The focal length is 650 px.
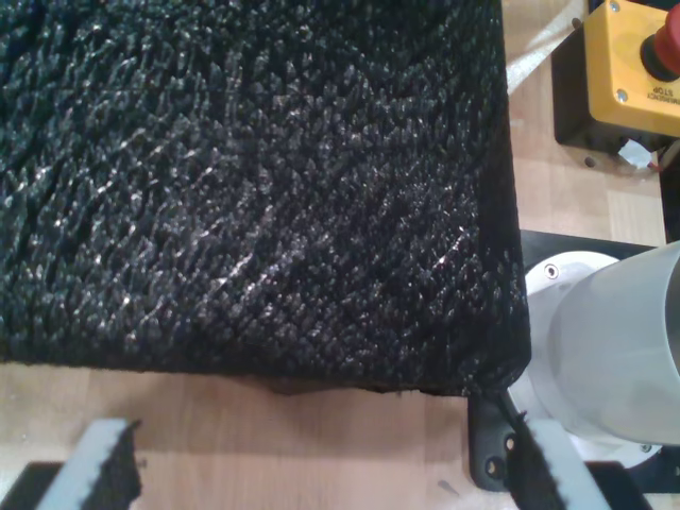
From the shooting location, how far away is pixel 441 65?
29.2cm

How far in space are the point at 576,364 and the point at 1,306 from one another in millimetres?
251

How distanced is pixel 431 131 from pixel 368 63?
0.040 metres

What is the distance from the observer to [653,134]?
1.260 feet

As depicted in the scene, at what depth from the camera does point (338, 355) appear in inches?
9.36

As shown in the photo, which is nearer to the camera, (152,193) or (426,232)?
(152,193)

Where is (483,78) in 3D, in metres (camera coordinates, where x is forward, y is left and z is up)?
(0.300, -0.066, 0.084)

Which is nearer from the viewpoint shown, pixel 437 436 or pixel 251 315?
pixel 251 315

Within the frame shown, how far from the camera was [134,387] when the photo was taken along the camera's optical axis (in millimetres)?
306

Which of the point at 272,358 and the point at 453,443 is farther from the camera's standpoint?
the point at 453,443

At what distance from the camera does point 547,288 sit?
0.362m

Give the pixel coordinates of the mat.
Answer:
(256, 181)

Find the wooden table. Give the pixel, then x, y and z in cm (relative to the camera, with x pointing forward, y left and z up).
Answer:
[277,436], at (31.9, 3.1, -8.6)

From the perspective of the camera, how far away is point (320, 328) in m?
0.237

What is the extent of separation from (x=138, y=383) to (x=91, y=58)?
0.483 ft

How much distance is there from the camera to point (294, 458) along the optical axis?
1.045ft

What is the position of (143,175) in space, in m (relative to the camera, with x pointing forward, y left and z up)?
(0.233, 0.070, 0.030)

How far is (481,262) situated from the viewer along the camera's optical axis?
265 millimetres

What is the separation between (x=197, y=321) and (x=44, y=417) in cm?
11.7

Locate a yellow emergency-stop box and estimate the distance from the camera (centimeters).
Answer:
(638,64), 36.5 centimeters
